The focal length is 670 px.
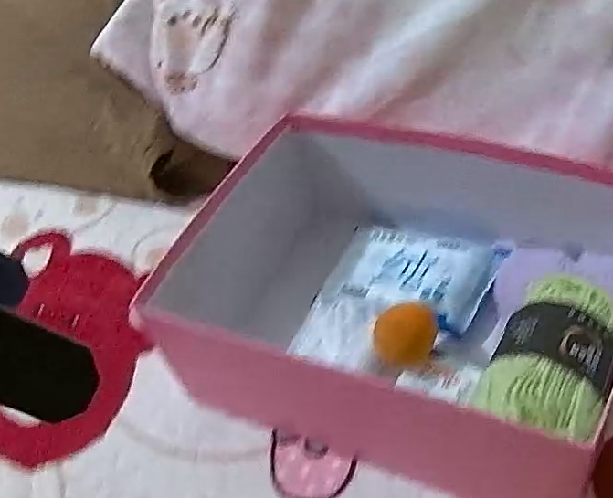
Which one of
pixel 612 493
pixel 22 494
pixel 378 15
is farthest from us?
pixel 378 15

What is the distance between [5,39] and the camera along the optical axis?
72.2cm

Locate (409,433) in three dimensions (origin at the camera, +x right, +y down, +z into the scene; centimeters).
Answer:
(5.5, 9.9, 35.2)

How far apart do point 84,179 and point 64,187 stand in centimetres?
4.6

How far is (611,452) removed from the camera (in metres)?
0.38

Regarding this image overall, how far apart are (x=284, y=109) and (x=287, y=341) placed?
19.6 cm

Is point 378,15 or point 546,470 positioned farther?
point 378,15

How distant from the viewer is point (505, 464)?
1.064 feet

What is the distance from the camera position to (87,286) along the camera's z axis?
1.951ft

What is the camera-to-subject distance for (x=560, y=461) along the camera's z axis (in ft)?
0.98

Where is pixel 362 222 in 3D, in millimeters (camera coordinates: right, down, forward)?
(46, -22, 565)

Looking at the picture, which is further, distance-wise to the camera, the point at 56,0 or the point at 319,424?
the point at 56,0

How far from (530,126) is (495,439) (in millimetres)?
249

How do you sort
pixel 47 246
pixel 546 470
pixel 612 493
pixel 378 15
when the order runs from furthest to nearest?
pixel 47 246 > pixel 378 15 > pixel 612 493 > pixel 546 470

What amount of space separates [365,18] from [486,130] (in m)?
0.12

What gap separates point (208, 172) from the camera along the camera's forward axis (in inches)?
25.72

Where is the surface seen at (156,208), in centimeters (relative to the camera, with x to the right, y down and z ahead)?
(-14.4, -4.2, 64.6)

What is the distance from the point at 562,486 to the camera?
312 mm

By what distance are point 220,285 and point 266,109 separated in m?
0.17

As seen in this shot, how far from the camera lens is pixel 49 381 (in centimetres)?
13.6

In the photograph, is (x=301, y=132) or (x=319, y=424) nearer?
(x=319, y=424)

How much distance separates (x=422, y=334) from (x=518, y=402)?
99 millimetres

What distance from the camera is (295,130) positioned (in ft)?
1.72
